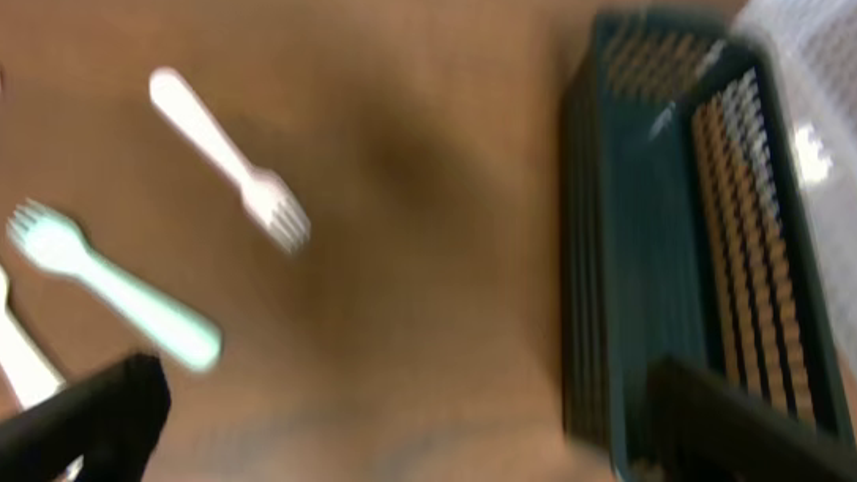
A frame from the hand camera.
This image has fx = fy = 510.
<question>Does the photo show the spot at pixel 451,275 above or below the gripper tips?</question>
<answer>above</answer>
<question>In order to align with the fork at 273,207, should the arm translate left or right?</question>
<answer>left</answer>
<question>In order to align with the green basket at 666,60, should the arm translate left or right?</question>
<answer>right</answer>
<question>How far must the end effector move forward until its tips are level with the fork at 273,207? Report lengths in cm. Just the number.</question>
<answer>23</answer>
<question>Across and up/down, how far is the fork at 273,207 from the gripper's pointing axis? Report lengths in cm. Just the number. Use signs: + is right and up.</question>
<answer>(-8, -8)</answer>
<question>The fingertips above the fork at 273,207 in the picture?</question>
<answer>no</answer>
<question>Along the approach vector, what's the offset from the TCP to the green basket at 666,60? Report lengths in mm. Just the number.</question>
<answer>307</answer>
